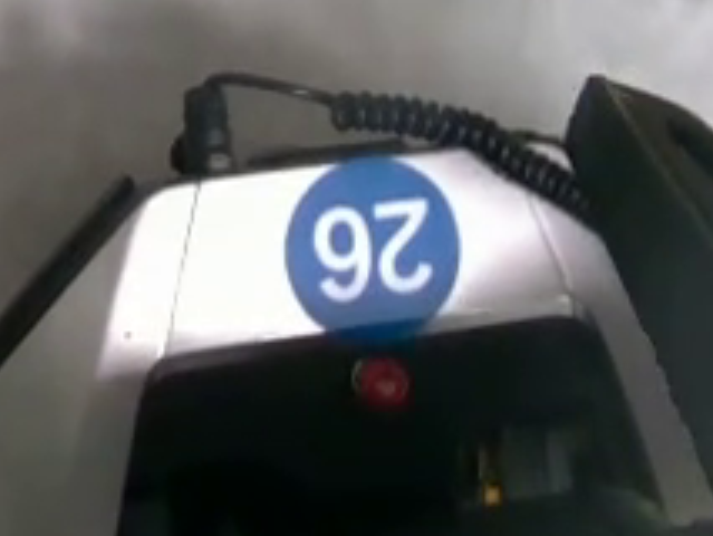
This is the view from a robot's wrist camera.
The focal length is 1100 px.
The camera sees point [266, 222] at a depth of 544 mm.
The Euclidean distance from point [266, 222] to point [637, 1] measures 502 mm.
From where the picture was taken, point [232, 216] is about 537 mm away.
Comparing point [654, 21] and point [430, 514], the more distant object is point [654, 21].
Point [637, 1] sits 927 mm from the camera.
